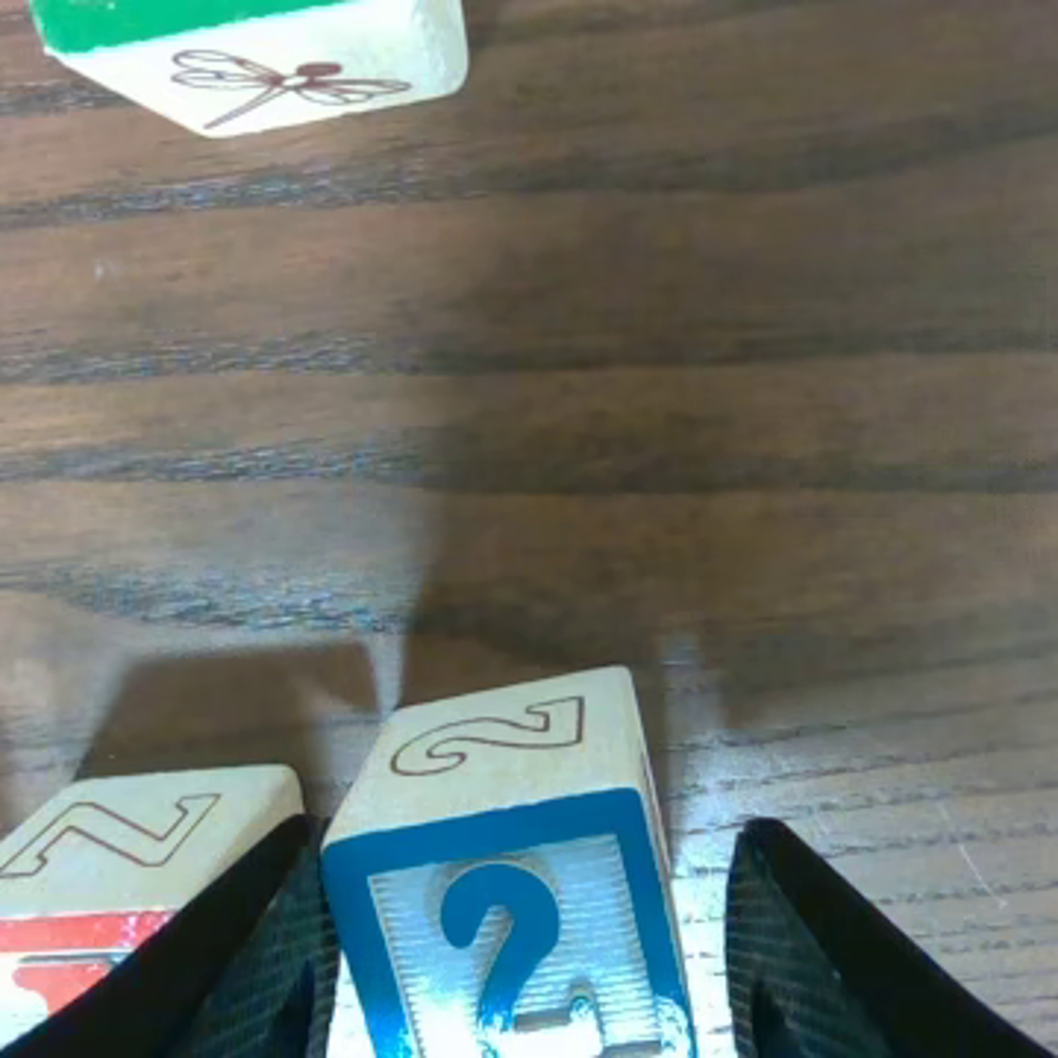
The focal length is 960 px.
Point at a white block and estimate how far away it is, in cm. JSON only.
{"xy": [260, 63], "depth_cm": 8.0}
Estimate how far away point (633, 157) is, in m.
0.099
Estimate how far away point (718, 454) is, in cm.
10.4
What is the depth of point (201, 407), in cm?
10.7
